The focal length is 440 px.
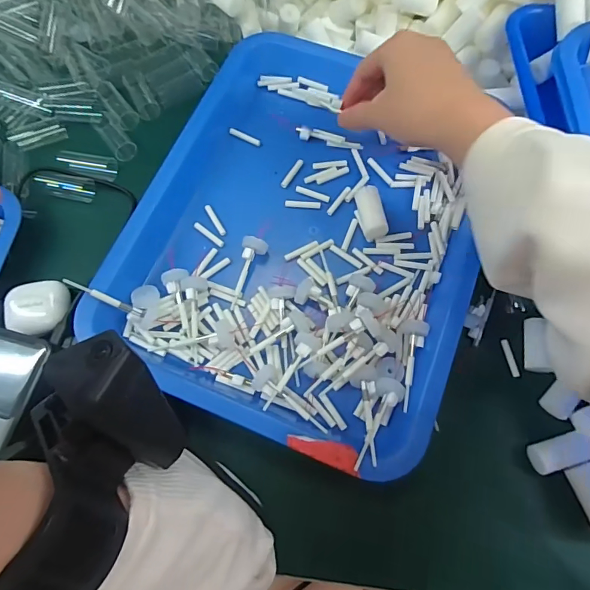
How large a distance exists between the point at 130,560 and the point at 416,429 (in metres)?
0.192

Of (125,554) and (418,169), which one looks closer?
(125,554)

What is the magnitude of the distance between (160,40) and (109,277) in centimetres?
27.3

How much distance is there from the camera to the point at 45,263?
0.390m

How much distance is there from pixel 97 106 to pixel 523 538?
52.4cm

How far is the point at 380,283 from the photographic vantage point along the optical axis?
35.0 centimetres

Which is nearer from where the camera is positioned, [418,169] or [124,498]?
[124,498]

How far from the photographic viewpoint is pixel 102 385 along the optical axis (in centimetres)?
15.7

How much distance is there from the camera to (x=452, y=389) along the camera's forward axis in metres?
0.362

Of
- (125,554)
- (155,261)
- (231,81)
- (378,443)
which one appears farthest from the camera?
(231,81)

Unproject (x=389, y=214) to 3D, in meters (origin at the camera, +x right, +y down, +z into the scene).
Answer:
(0.081, -0.069, 0.372)

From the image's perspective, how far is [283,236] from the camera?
366 millimetres

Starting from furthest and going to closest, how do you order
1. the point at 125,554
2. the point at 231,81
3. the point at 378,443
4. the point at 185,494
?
the point at 231,81 > the point at 378,443 > the point at 185,494 > the point at 125,554

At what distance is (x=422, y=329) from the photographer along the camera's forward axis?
1.062 ft

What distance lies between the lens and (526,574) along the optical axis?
1.028 ft

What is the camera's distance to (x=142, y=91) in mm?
440

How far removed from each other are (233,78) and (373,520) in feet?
1.330

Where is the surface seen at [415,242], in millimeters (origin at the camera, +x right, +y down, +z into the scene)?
(100, -43, 361)

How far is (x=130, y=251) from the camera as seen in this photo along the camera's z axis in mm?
337

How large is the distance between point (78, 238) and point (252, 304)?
19.0 centimetres

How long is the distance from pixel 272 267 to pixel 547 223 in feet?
0.669

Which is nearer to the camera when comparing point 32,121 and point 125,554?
point 125,554

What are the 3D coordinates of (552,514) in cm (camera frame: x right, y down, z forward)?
(18.6, 15.9, 31.5)
